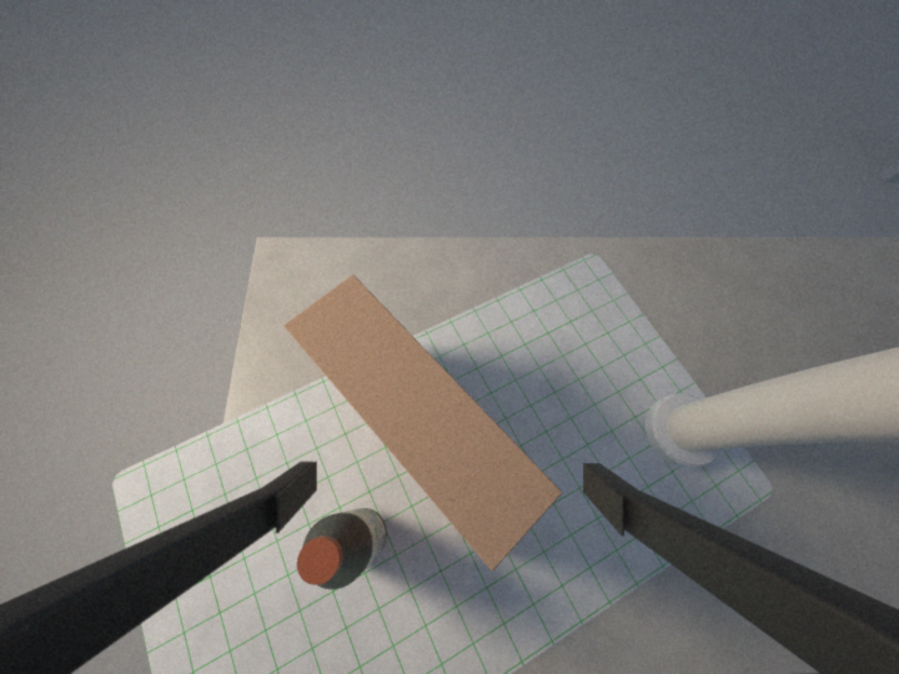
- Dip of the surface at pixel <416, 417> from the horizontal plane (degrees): 0°
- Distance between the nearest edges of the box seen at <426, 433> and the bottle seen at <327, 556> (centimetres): 6 cm
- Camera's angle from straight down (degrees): 21°
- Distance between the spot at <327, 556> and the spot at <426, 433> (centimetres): 11 cm
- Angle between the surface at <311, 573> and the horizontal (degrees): 0°
